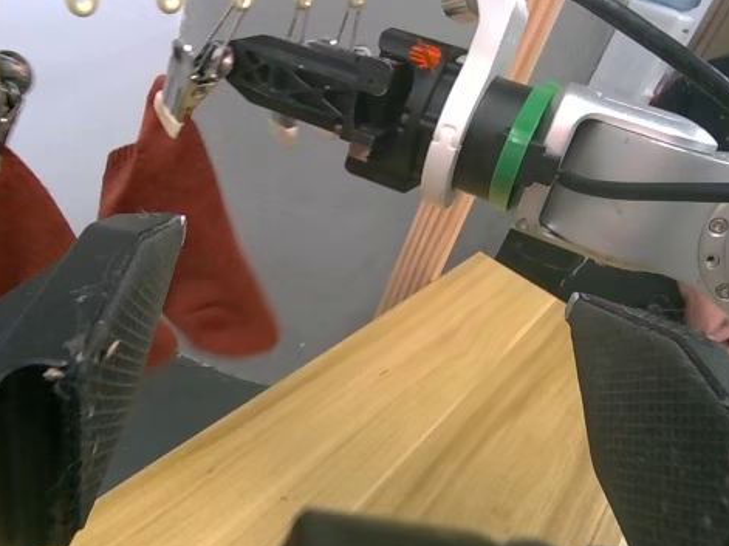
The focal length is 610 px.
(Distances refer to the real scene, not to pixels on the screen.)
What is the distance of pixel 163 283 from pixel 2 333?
0.03m

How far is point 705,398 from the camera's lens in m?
0.07

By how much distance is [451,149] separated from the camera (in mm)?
209

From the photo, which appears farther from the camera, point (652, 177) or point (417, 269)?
point (417, 269)

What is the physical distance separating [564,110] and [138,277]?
0.17 meters

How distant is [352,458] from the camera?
39.3cm

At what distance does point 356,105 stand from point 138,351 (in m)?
0.15

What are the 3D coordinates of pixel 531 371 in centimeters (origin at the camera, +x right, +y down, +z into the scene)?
(12.8, 7.5, 47.8)

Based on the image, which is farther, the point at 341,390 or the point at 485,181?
the point at 341,390

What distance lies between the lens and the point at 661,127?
0.20m

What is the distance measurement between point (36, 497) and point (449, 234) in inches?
26.12

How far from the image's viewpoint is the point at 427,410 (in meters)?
0.43

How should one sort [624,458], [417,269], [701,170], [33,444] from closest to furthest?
1. [33,444]
2. [624,458]
3. [701,170]
4. [417,269]

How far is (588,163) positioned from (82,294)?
0.18 meters

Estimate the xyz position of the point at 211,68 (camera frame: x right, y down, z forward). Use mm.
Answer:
(-56, -74, 219)

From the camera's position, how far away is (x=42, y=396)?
0.06 meters

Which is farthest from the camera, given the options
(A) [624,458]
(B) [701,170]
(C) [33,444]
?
(B) [701,170]

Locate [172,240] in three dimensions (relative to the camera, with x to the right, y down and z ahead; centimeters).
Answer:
(-2.9, -0.5, 9.2)

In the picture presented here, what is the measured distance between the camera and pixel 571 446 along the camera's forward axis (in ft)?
1.36

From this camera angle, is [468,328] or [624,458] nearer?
[624,458]

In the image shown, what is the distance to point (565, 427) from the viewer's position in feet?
1.41

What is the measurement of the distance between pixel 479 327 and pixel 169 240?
1.483 feet

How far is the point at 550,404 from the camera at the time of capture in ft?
1.48
